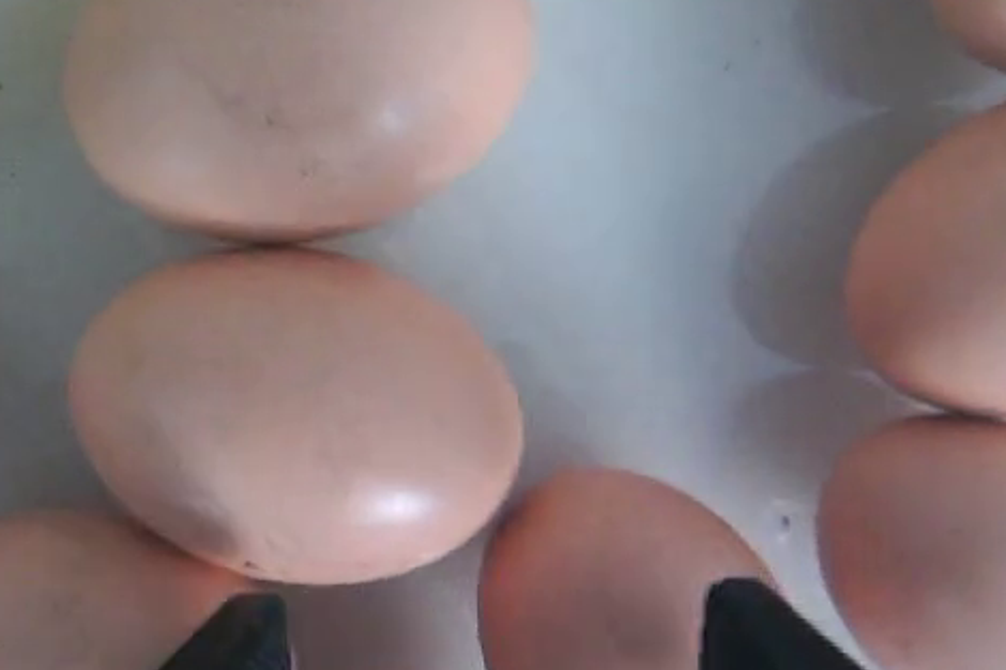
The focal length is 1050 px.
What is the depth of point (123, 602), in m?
0.125
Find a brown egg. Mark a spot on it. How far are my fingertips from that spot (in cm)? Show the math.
Where the fingertips would meet: pixel (494, 669), depth ≈ 12.0 cm
Brown egg: pixel (292, 69), depth ≈ 11.8 cm
Forward = object depth − fingertip depth = 11.8 − 12.0 = -0.2 cm
Right of the fingertips ≈ -2.3 cm
Down from the fingertips ≈ -6.7 cm
Straight-line distance = √(forward² + right² + down²) = √((-0.2)² + (-2.3)² + (-6.7)²) = 7.1 cm
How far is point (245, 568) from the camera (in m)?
0.130
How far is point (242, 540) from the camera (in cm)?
12.5
